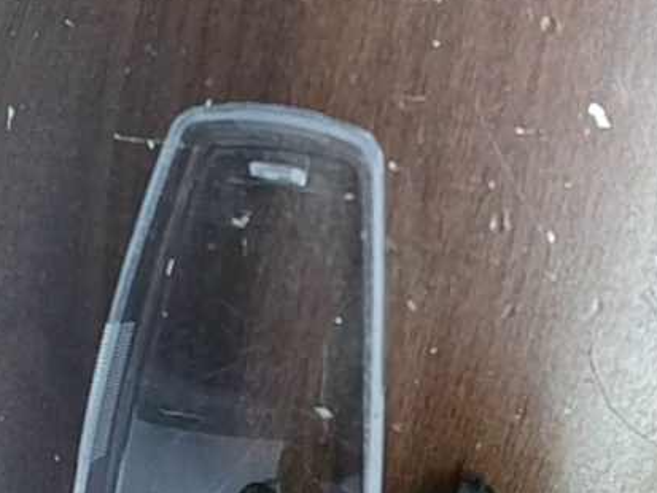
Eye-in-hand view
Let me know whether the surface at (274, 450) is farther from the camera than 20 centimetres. No.
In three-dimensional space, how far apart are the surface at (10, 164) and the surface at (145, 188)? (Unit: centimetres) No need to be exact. 4
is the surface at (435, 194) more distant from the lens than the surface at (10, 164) No.
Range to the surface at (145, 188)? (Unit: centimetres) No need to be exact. 11
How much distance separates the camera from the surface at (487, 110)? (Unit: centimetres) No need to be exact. 9
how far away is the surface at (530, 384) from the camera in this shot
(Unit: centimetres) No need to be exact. 9
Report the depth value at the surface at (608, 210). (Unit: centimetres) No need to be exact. 9
